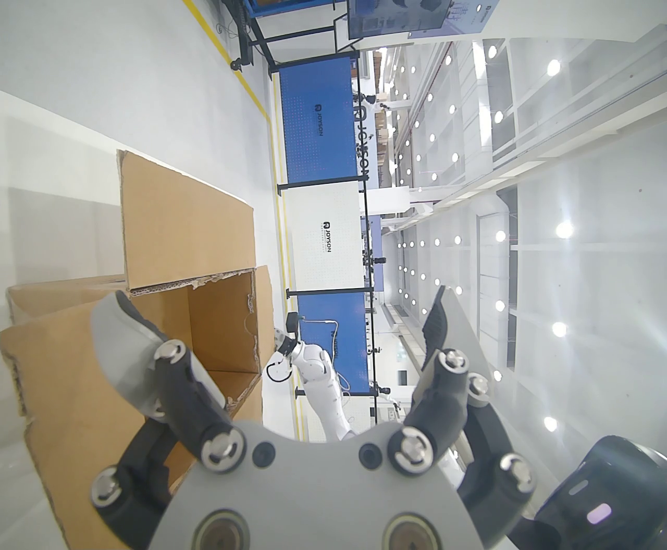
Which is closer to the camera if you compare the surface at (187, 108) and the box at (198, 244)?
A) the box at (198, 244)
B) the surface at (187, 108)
A)
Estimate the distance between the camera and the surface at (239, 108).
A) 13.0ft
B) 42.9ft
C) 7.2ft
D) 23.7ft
C)
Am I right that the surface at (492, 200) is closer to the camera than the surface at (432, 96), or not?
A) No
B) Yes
B)
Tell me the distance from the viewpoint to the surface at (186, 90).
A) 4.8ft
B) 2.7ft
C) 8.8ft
A)
